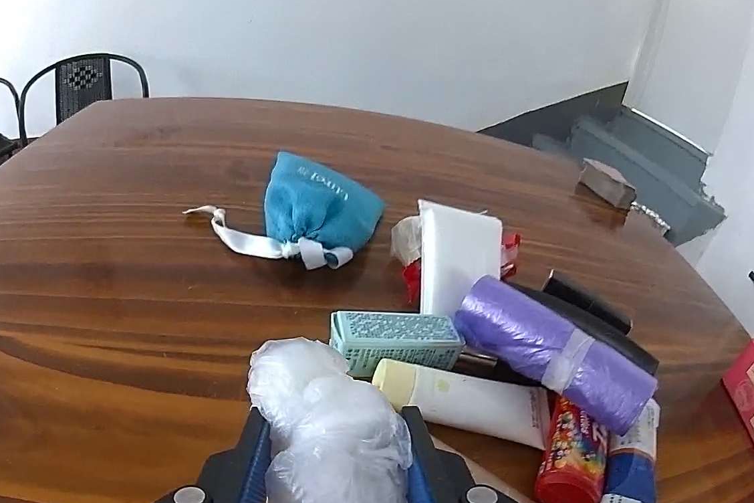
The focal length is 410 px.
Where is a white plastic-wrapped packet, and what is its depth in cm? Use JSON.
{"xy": [339, 441], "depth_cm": 9.6}
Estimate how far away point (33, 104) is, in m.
1.458
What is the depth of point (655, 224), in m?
1.065
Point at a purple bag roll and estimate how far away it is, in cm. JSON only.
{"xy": [498, 321], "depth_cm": 19.1}
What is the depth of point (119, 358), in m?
0.193
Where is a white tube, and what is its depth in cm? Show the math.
Location: (510, 411)
Endpoints: (455, 427), (468, 375)
Size in pixels = √((468 − 455)² + (427 − 375)²) = 54 px
Physical size ≈ 2.5 cm
Depth = focal length × physical size / size in pixels = 410 × 2.5 / 54 = 19.0 cm
